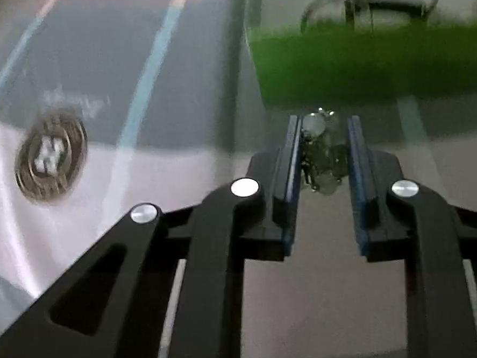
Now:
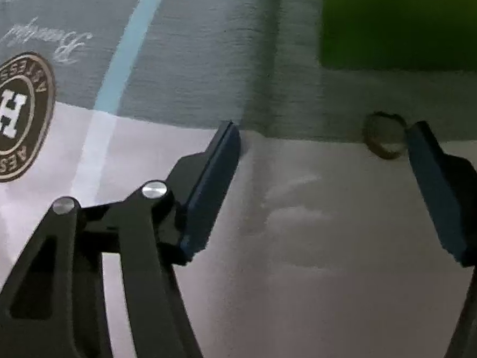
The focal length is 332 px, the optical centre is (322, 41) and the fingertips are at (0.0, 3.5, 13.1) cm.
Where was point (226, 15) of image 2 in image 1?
[202, 79]
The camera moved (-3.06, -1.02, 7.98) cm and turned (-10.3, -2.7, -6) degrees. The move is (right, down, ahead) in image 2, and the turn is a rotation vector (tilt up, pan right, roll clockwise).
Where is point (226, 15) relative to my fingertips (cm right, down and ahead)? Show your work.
In image 1: (202, 79)
Lens distortion: small
Without the rotation = (202, 79) rotated by (10.3, 2.7, 6) degrees = (219, 7)
Shift in y = 7 − 15 = -8 px, too small to triangulate
Depth by eye ≈ 16.7 cm
Right of the camera ≈ -5.0 cm
Down from the camera ≈ -1.3 cm
From the fingertips = (right, down, depth) − fingertips = (-5.0, -1.3, 16.7) − (0.0, 3.5, 13.1) = (-5.0, -4.8, 3.6) cm
Would closing now pinch that exact spot? no
